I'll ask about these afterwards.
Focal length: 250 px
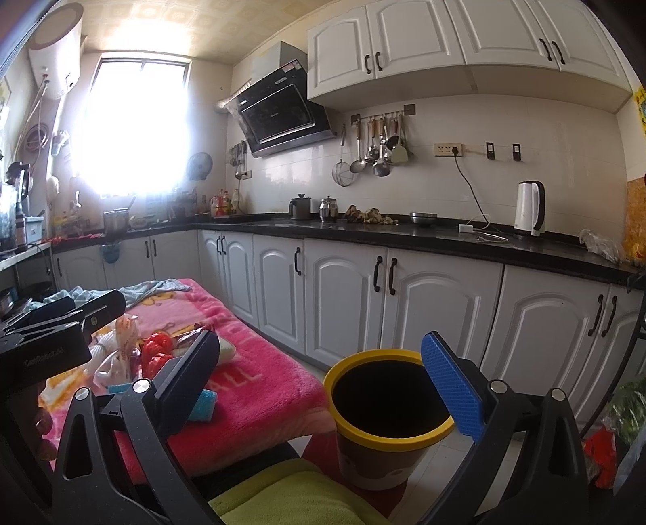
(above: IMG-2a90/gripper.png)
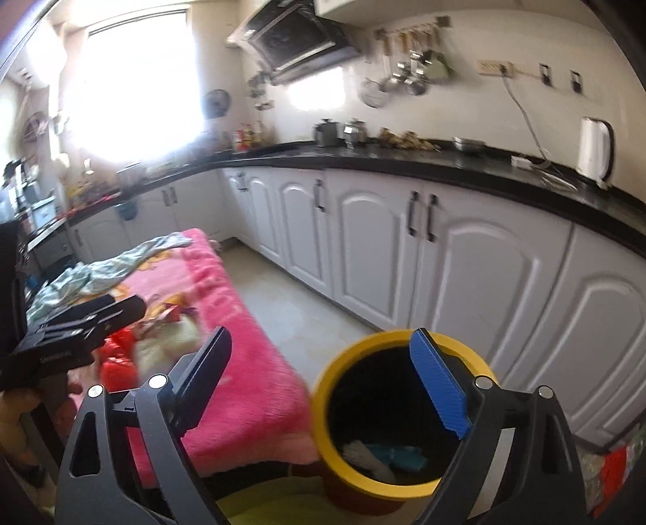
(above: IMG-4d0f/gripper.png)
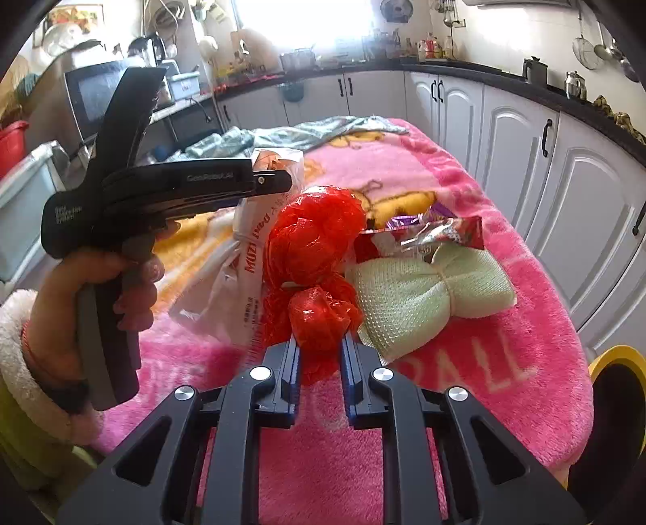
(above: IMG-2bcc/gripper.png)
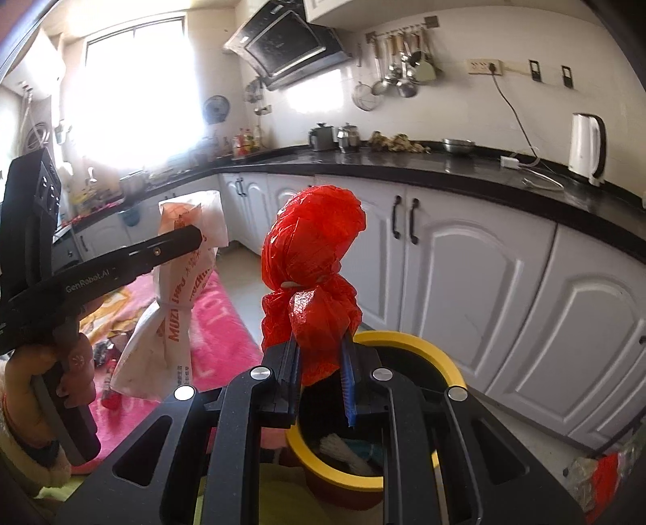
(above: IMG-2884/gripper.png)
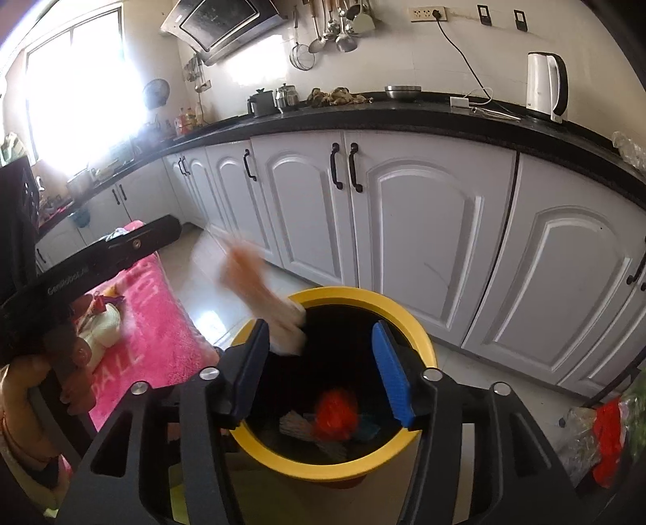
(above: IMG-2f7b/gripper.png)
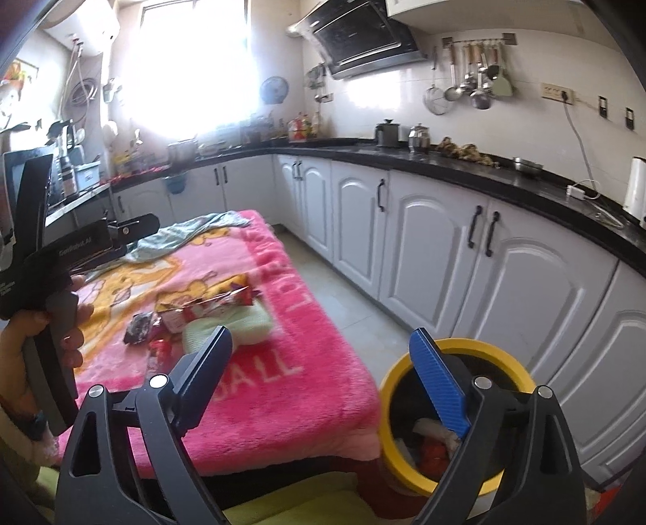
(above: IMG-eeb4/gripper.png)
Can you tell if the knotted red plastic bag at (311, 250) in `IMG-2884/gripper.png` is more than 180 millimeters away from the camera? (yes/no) no
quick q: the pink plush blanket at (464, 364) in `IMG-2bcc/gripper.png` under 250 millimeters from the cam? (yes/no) yes
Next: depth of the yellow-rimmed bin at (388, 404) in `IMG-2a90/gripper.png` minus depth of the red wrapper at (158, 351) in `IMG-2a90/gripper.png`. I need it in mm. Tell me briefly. The yellow-rimmed bin at (388, 404) in `IMG-2a90/gripper.png` sits 219 millimeters further back.
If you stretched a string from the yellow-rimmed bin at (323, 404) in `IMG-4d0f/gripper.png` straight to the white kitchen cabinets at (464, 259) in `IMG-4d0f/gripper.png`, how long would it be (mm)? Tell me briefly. That's roughly 487 millimeters.
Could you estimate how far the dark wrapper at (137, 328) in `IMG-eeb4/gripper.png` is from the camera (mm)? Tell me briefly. 319 millimeters from the camera.
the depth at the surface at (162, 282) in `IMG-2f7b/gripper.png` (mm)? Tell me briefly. About 389 millimeters from the camera.
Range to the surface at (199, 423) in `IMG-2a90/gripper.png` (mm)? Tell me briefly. It's 248 millimeters away.
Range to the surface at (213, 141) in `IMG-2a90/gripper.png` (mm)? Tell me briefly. The depth is 2276 millimeters.
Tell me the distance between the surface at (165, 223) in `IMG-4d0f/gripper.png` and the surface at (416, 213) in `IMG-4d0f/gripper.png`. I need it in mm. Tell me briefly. Just about 1676 millimeters.
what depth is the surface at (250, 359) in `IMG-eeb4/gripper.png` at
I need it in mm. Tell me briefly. I'd say 302 millimeters.
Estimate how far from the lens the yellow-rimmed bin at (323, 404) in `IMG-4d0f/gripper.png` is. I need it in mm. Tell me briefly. The yellow-rimmed bin at (323, 404) in `IMG-4d0f/gripper.png` sits about 292 millimeters away.
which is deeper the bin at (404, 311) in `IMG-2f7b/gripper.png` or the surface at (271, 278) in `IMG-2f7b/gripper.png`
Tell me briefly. I think the surface at (271, 278) in `IMG-2f7b/gripper.png`.
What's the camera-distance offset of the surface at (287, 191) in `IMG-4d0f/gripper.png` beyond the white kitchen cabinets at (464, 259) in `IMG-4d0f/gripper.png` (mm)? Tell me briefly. Roughly 519 millimeters.
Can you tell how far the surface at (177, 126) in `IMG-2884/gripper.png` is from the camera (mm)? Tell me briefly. Estimated at 1764 millimeters.
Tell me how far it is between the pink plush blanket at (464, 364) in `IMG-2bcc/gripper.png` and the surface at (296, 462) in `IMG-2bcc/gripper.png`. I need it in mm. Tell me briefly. 137 millimeters or so.
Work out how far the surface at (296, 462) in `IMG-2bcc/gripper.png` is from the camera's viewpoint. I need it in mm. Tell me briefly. That's 124 millimeters.
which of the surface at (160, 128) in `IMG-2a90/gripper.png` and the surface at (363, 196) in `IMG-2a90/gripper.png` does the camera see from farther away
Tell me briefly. The surface at (160, 128) in `IMG-2a90/gripper.png` is further away.
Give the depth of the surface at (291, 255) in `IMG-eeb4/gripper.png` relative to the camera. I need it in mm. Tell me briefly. Close to 1728 millimeters.
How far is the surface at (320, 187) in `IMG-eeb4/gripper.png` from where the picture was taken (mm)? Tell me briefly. Approximately 1284 millimeters.
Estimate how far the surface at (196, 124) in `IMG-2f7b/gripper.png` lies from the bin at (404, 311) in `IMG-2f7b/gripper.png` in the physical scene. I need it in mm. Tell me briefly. It's about 2185 millimeters.
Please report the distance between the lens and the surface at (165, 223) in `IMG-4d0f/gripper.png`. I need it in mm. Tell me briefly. I'd estimate 1539 millimeters.
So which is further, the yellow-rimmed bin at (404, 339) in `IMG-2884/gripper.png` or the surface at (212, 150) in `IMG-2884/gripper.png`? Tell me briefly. The more distant is the surface at (212, 150) in `IMG-2884/gripper.png`.
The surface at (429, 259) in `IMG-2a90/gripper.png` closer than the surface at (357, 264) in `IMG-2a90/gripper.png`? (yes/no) yes
